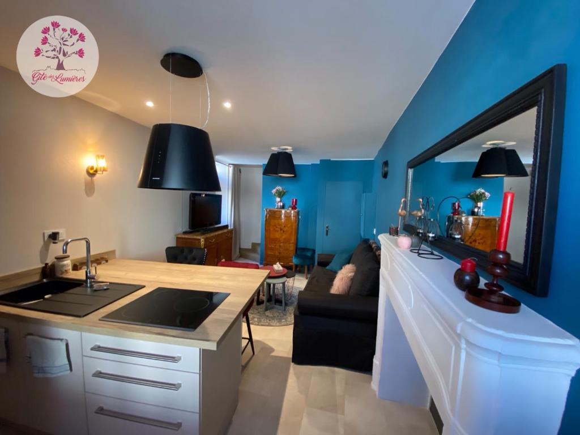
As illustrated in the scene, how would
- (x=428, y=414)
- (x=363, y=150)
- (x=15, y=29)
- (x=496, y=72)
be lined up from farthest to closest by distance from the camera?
(x=363, y=150), (x=428, y=414), (x=15, y=29), (x=496, y=72)

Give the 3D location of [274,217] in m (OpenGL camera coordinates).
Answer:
(-0.32, 0.01, -4.77)

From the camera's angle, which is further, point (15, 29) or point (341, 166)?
point (341, 166)

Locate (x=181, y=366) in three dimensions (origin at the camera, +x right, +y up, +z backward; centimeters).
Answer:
(-51, -70, -106)

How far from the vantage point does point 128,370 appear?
1.11 m

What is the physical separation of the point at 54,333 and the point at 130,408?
56 centimetres

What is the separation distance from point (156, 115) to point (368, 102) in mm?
2234

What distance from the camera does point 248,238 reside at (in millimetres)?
6492

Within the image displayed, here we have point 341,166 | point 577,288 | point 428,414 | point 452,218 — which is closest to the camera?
point 577,288

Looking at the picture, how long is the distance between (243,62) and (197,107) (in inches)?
38.9

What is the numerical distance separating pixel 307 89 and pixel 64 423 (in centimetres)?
263

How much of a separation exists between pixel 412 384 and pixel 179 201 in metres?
3.70

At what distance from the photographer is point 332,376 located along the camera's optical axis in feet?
6.45

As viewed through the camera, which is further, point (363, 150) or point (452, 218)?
point (363, 150)

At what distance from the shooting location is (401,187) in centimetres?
215

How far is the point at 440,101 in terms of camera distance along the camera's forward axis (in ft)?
4.30

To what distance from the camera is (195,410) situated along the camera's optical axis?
107cm

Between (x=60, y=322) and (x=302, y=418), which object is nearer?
(x=60, y=322)

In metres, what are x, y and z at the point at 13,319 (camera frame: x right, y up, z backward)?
(-1.53, -0.57, -1.25)

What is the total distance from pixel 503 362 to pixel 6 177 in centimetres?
282

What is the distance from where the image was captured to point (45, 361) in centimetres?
116

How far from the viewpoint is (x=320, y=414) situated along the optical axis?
5.30 ft

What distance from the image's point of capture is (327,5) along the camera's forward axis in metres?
1.02
